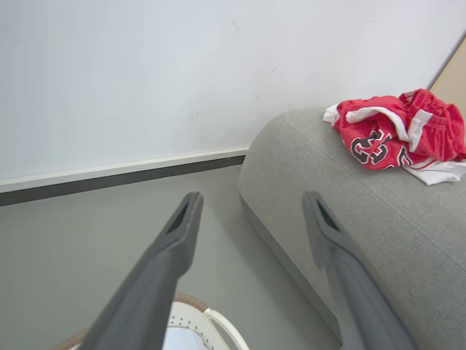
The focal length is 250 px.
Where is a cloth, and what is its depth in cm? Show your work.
Position in the image: (403, 131)
Opposite edges: (348, 149), (464, 131)
Span in pixels = √((464 - 348)² + (149 - 131)²) = 117 px
True span ≈ 18.8 cm
Distance = focal length × true span / span in pixels = 250 × 18.8 / 117 = 40.2 cm
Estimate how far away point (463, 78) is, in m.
1.13
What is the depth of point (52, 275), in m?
0.46
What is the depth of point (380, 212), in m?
0.38
